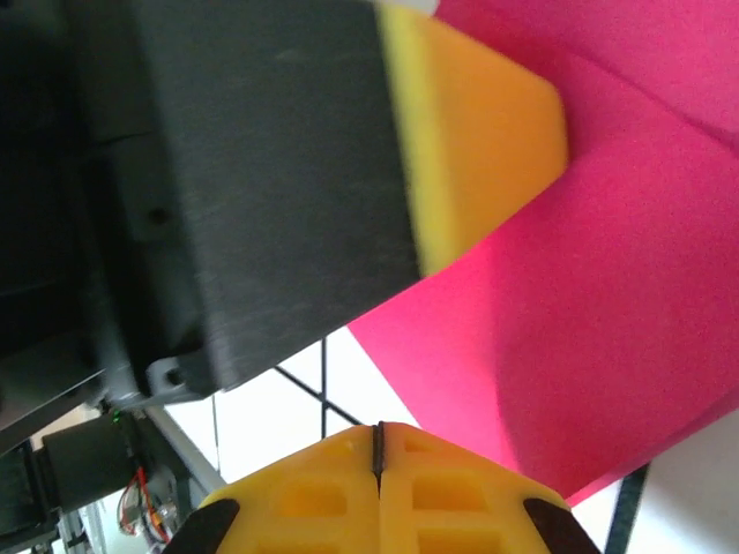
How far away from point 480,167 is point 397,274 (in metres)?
0.020

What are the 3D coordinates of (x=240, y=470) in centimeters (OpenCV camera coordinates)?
(-6.9, 10.1, 24.3)

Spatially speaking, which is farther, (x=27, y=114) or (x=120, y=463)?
(x=120, y=463)

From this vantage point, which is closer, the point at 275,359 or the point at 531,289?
the point at 275,359

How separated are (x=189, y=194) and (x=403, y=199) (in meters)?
0.028

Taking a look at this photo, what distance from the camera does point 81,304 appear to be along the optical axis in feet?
0.236

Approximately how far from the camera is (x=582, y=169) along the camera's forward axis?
8.5 cm

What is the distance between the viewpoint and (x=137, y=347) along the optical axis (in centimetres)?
7.3

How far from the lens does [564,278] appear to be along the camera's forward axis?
93 mm

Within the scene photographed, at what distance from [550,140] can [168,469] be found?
33.7 cm

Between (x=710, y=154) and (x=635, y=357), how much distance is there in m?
0.037

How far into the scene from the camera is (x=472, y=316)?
0.365 ft

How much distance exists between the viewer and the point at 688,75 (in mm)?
71

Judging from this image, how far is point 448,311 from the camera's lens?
0.117 m

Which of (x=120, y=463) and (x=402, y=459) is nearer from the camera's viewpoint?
(x=402, y=459)

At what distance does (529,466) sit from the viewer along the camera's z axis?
0.107 meters

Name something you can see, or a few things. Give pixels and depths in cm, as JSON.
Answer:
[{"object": "paper", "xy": [601, 323], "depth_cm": 8.9}]

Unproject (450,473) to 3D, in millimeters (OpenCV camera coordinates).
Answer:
(13, 30, 70)
